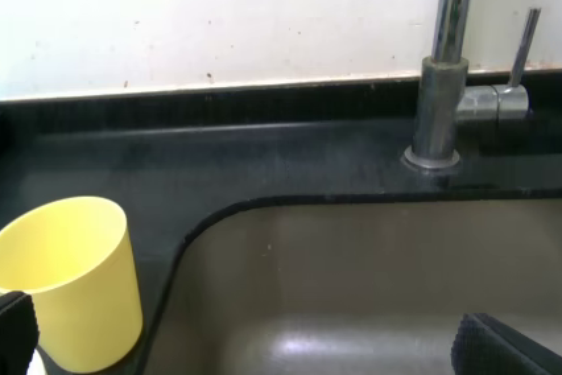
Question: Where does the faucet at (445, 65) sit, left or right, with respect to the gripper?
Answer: Right.

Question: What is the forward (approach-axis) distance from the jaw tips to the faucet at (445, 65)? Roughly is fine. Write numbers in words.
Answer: Twenty-eight centimetres.

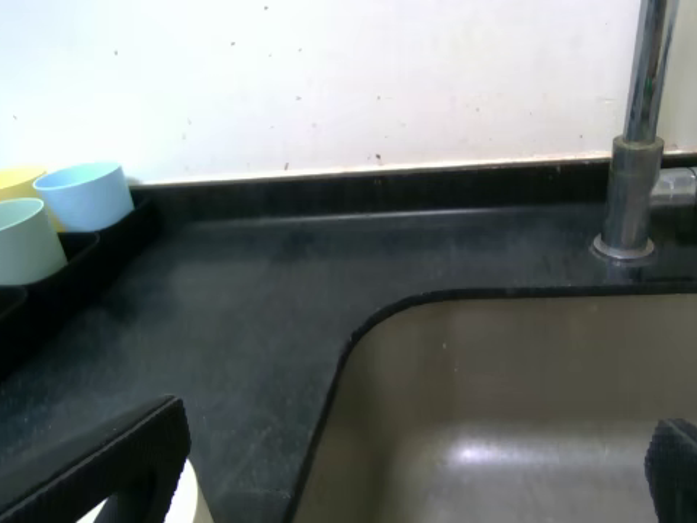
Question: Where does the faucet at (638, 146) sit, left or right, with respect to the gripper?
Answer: Right.

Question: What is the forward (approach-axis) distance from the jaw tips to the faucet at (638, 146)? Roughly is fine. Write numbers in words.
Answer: Twenty-eight centimetres.

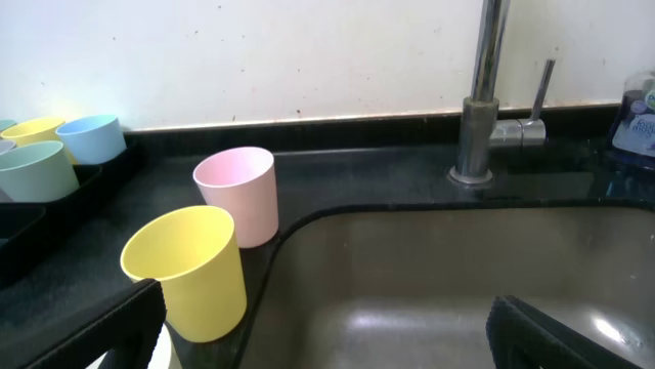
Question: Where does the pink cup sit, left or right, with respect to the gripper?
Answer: Left.

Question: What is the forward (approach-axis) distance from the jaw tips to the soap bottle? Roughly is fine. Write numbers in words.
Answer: Thirty centimetres.

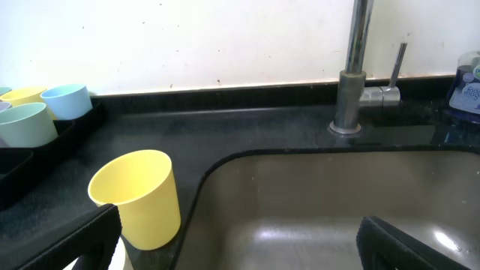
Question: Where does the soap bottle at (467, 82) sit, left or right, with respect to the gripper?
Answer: Right.

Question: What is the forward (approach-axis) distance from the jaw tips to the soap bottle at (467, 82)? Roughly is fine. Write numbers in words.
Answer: Thirty centimetres.

